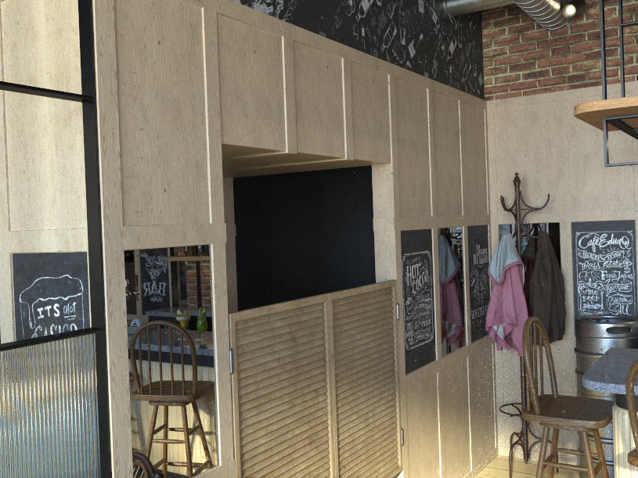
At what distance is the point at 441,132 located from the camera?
4.23 metres

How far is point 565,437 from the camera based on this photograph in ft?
15.7

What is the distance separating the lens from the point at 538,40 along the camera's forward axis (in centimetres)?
478

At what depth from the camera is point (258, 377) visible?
8.51 ft

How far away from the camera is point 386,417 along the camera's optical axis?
11.5 ft

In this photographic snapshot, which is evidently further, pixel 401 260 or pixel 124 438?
pixel 401 260

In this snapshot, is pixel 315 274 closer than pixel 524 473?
No

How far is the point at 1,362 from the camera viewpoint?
1.71 meters

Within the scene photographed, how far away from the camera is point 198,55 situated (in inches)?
91.8

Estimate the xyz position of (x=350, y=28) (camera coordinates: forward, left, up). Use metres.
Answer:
(3.29, -0.15, 1.00)

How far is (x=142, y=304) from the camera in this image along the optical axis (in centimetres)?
209

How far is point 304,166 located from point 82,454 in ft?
6.52

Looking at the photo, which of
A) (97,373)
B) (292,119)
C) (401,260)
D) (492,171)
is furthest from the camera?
(492,171)

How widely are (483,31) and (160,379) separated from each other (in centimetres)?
380

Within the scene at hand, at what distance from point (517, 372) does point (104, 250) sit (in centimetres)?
370

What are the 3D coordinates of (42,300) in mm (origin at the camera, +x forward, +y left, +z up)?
(2123, 867, -192)

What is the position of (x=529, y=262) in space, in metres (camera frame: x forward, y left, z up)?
(4.85, -1.45, -0.16)

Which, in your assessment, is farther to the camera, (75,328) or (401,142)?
(401,142)

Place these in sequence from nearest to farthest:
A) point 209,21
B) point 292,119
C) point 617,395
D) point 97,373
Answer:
point 97,373, point 209,21, point 292,119, point 617,395

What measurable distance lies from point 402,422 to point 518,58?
2.68 meters

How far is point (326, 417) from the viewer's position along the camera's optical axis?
3007 millimetres

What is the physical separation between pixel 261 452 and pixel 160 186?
111 centimetres

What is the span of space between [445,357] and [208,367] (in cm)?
218
